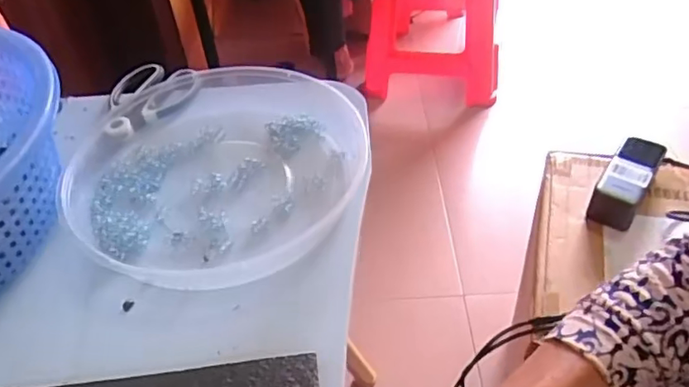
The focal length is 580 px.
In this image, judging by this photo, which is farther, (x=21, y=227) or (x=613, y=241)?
(x=613, y=241)

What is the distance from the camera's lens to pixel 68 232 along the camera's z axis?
0.422 meters

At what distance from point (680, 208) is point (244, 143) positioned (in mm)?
580

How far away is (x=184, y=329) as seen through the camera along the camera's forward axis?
15.11 inches

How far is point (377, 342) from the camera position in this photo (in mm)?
1136

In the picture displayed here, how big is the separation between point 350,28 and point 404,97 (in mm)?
539

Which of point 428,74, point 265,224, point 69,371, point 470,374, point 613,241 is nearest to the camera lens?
point 69,371

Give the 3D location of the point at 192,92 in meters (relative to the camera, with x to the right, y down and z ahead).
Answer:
(-0.148, -0.098, 0.559)

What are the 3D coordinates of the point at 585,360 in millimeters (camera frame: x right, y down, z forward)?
(126, 88, 311)

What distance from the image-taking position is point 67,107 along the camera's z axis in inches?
22.39

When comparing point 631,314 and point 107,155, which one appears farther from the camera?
point 107,155

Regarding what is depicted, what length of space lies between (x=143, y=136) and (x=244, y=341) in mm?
237

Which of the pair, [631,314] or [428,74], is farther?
[428,74]

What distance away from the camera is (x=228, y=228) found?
43.4 cm

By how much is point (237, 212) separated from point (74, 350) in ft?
0.483

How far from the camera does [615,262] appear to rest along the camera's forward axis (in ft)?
2.273

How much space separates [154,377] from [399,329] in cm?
86.1

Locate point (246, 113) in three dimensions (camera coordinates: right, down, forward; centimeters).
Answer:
(-9.4, -7.5, 54.8)

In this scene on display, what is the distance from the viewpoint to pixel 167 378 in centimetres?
34.8

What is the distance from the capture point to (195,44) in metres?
2.007

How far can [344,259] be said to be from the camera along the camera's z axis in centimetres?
40.6

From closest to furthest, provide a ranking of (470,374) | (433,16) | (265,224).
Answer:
(265,224), (470,374), (433,16)

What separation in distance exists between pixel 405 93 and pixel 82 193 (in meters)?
1.500
